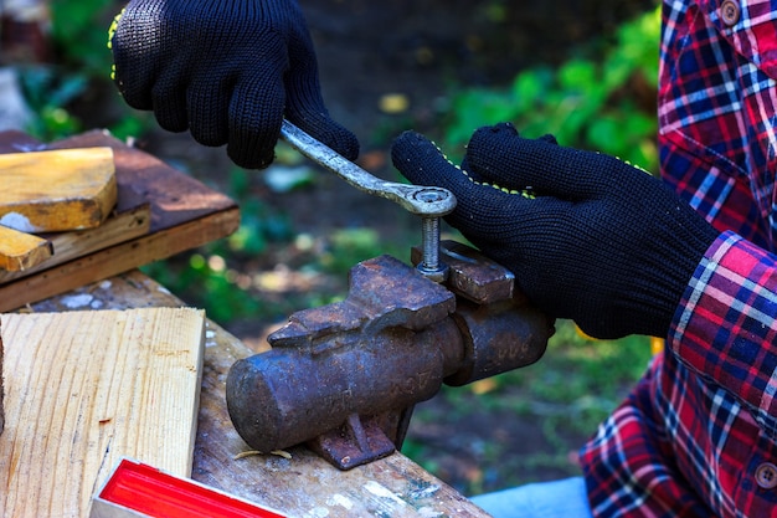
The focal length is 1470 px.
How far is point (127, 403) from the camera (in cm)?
85.0
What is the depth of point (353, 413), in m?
0.839
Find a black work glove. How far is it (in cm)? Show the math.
Position in the image: (569, 226)
Edge pixels: (397, 139), (685, 286)
Span in pixels = √((685 - 397)² + (286 - 139)²) = 323 px
Physical span ≈ 19.0 cm
Distance = focal length · physical span / span in pixels = 1470 · 19.0 / 323 = 86.5 cm
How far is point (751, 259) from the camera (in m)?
0.847
